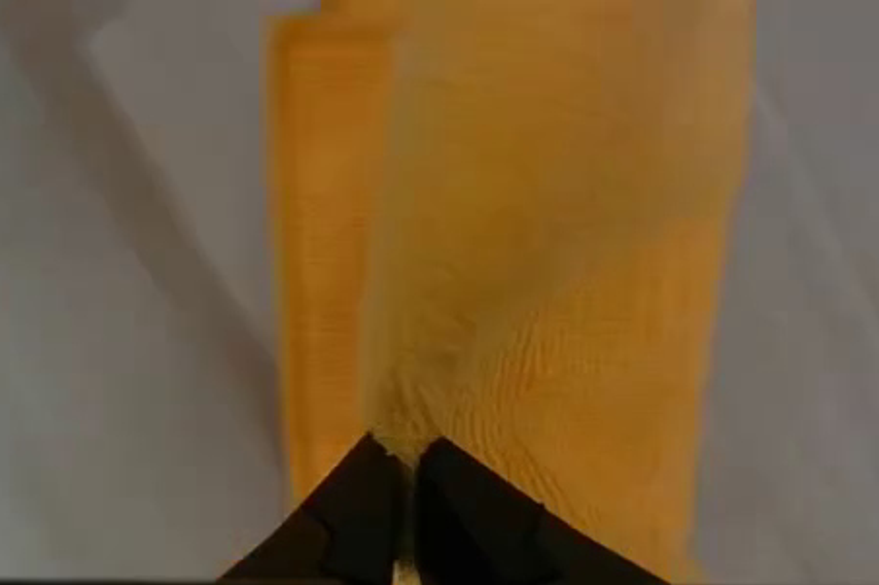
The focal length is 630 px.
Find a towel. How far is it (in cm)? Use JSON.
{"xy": [510, 133], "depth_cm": 12.9}
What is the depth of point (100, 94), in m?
0.149
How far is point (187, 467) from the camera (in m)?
0.157
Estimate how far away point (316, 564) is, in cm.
6.2
